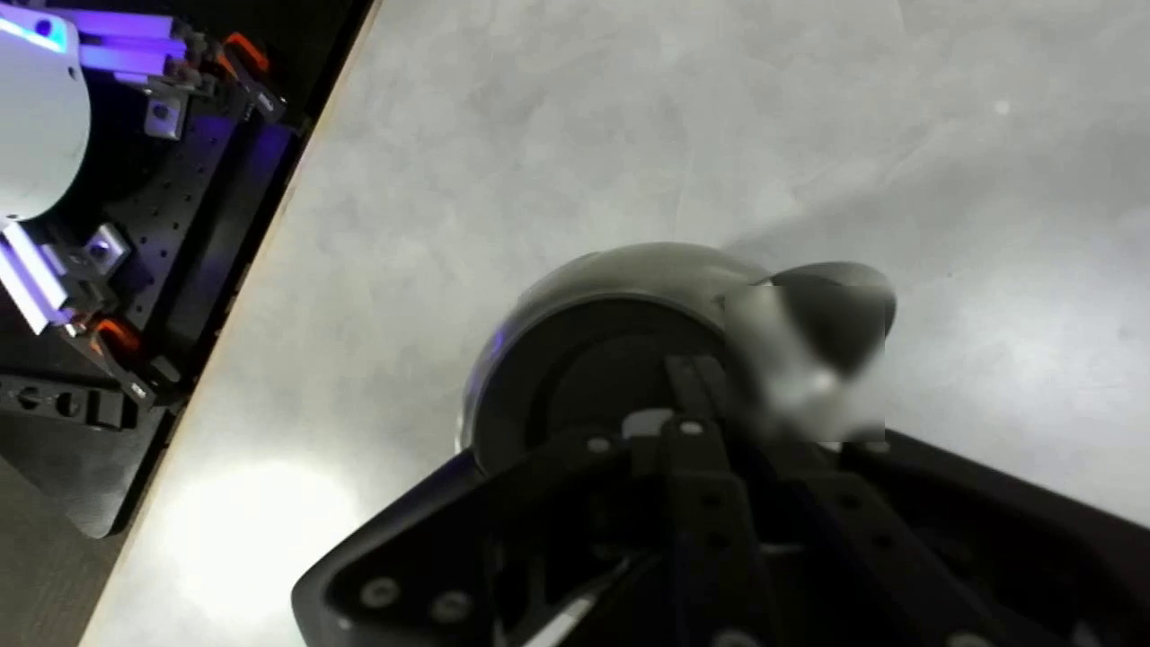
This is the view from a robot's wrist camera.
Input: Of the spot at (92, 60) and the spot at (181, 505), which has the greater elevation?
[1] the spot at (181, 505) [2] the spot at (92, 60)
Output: [2] the spot at (92, 60)
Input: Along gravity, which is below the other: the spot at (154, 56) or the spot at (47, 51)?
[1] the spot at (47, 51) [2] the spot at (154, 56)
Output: [2] the spot at (154, 56)
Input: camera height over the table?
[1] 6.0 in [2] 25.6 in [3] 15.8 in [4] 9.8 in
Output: [3] 15.8 in
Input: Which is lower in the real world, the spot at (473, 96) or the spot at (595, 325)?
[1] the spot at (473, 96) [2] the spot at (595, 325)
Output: [1] the spot at (473, 96)
